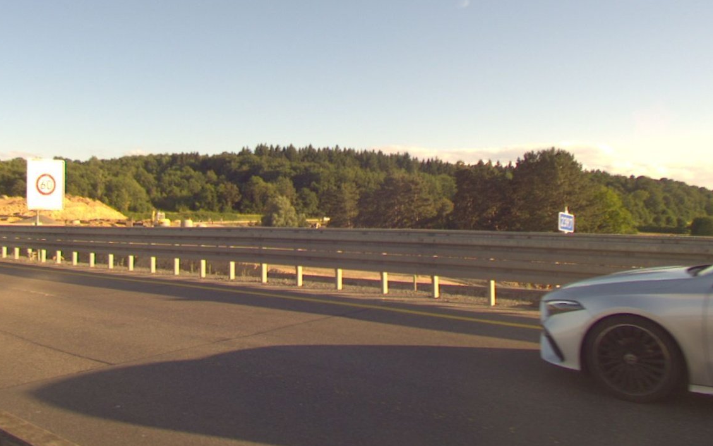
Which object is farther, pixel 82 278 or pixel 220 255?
pixel 82 278

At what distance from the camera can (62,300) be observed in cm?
1097

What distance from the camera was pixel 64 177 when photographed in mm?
20435

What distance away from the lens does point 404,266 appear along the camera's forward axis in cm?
1078

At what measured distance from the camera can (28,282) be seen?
800cm

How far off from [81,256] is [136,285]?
15.3 ft

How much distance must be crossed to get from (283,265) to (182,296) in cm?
208

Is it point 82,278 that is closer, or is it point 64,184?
point 82,278

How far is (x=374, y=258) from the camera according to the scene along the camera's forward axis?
11.1 metres

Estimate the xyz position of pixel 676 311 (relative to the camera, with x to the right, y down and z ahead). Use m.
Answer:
(2.41, 0.64, 5.07)

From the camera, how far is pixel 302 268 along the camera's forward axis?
1209 cm

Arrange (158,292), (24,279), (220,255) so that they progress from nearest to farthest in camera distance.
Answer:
(24,279) → (158,292) → (220,255)

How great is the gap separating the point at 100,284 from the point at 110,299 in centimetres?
265

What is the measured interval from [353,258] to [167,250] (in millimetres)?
5506

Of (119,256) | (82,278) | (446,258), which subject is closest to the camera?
(446,258)

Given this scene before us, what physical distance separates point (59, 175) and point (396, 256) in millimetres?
14518

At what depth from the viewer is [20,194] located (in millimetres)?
19425

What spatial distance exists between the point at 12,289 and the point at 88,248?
9766 millimetres

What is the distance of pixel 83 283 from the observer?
13.7 meters

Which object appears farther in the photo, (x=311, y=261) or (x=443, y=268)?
(x=311, y=261)

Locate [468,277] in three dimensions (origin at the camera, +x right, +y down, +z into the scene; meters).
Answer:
(1.74, 0.83, 10.15)

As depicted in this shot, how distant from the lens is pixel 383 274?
11.0 meters

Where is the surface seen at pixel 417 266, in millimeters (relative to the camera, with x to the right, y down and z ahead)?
(1003, 690, 10597)
